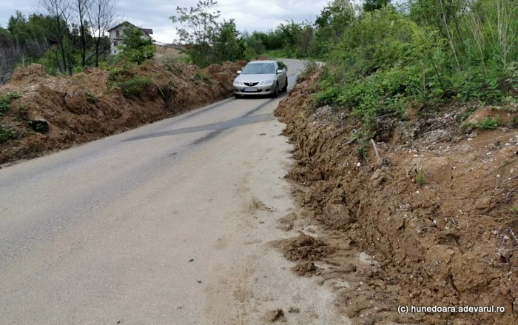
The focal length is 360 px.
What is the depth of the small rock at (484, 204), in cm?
327.0
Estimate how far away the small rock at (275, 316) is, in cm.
299.6
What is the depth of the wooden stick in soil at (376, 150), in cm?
503.1
